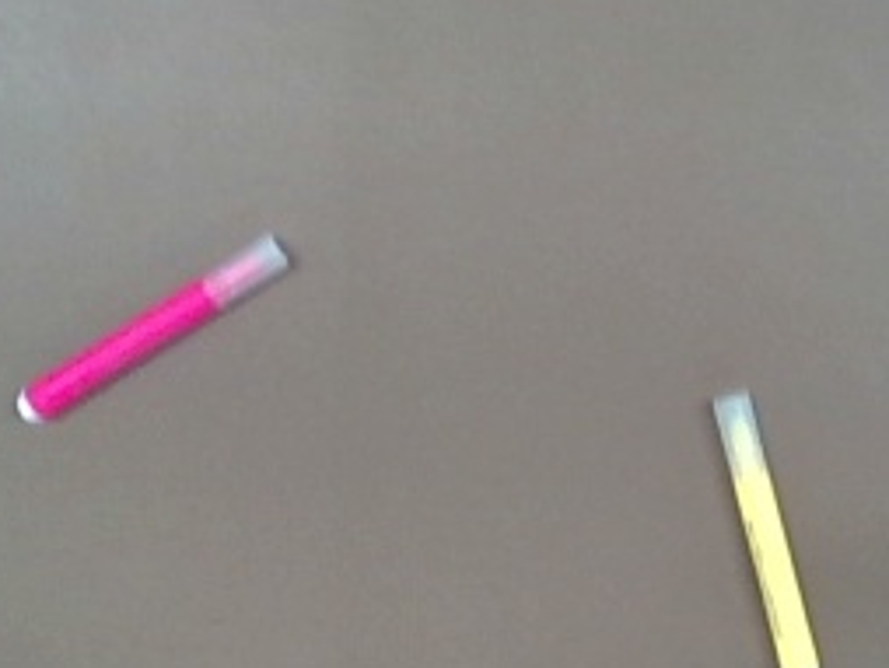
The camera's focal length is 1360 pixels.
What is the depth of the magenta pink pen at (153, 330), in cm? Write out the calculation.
True size ~ 13.7 cm
Edge pixels: (19, 415), (283, 250)
Size in the image = sqrt((283 - 19)**2 + (415 - 250)**2) = 311 px
Depth = focal length * true size / size in the image = 1360 * 13.7 / 311 = 59.9 cm
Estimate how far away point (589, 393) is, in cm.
59.1
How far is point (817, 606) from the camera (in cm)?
60.1
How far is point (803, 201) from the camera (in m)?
0.577
